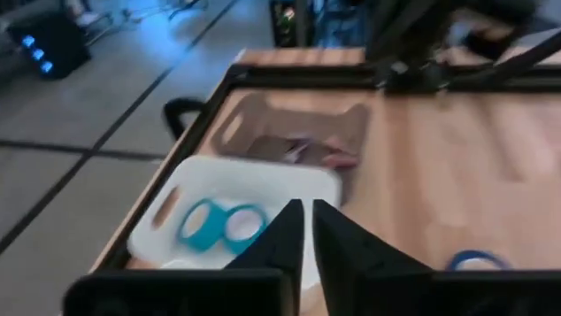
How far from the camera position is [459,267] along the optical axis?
0.922ft

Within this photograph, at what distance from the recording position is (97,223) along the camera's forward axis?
147.8 cm

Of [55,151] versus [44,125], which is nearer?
[55,151]

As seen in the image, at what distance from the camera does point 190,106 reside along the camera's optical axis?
53.3 centimetres

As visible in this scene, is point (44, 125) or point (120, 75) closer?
point (44, 125)

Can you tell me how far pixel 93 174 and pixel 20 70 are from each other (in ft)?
7.202

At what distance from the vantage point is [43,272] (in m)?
1.312

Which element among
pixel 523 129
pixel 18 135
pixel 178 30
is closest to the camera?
pixel 523 129

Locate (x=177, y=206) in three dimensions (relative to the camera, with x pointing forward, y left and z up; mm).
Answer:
(347, 125, -59)

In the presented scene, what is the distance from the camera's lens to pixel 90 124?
217.0 centimetres

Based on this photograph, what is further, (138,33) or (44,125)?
(138,33)

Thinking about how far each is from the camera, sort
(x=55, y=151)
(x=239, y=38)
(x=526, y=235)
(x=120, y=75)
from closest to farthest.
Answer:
(x=526, y=235) < (x=55, y=151) < (x=120, y=75) < (x=239, y=38)

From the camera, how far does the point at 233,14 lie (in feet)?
11.510

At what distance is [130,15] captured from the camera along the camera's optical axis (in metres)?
3.710

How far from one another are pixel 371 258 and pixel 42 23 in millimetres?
3537

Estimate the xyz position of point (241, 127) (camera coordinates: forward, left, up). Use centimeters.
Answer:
(45.0, 6.2, 4.7)

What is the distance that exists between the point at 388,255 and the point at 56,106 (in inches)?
121.15

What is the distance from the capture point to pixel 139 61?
2873mm

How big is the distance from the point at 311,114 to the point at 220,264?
0.842 feet

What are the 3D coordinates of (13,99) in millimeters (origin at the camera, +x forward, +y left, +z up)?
(2595, 2418, 529)

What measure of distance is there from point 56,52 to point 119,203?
2.120m

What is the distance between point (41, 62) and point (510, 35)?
3576 mm

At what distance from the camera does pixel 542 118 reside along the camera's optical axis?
45.1 centimetres
